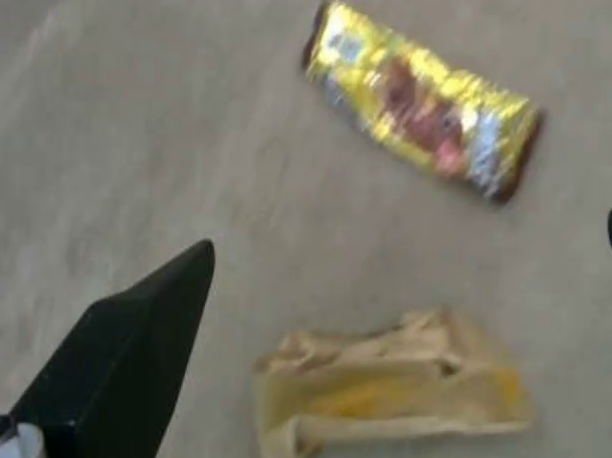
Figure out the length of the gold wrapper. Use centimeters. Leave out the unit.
20
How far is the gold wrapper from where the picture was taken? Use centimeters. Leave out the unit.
42
